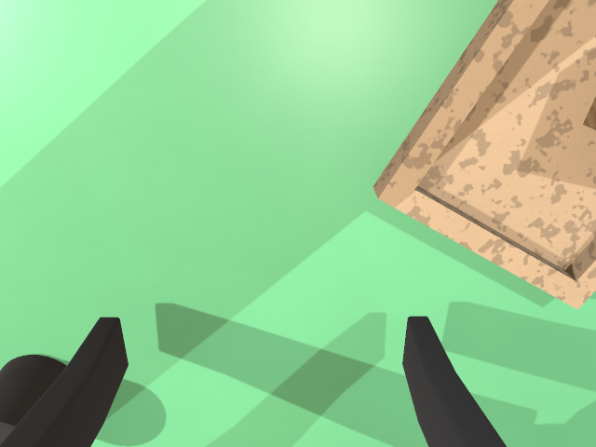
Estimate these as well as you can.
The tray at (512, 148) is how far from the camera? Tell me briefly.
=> 15.4cm or so.
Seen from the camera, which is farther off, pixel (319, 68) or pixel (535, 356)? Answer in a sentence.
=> Pixel (535, 356) is the farther one.
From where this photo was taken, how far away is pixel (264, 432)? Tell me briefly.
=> Approximately 20.3cm.
